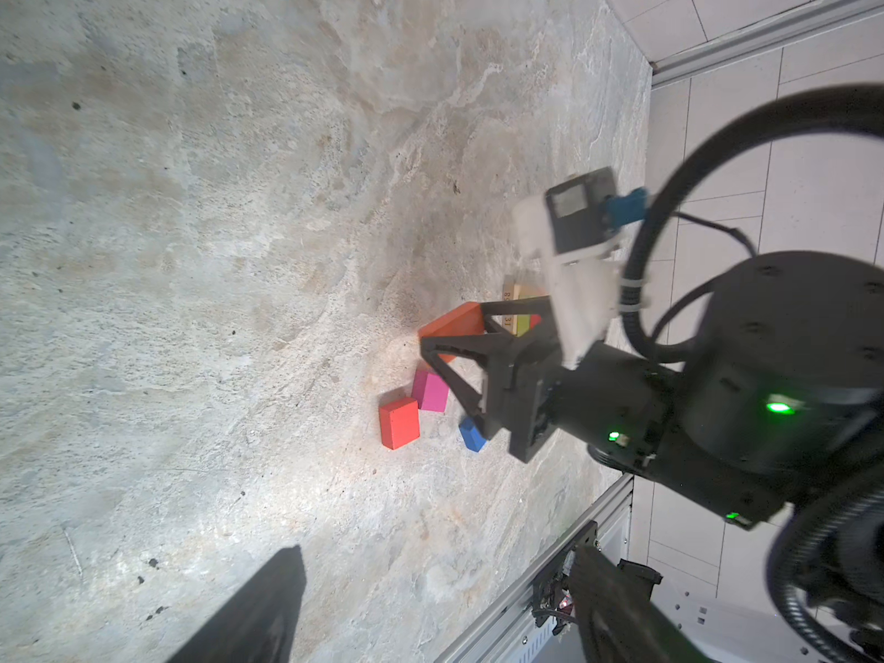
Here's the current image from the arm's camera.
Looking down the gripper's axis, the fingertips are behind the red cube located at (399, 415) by 18 cm.
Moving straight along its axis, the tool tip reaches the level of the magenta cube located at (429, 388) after 20 cm.
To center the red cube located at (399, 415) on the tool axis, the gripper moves 3 cm to the left and 8 cm down.
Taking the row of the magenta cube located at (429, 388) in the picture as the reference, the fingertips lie below it.
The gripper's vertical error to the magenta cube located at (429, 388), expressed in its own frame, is 8 cm down.
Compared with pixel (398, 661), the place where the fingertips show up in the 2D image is higher.
